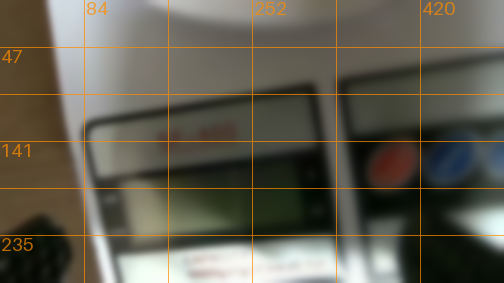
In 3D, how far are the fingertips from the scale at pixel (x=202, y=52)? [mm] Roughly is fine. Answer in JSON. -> {"answer_mm": 48}
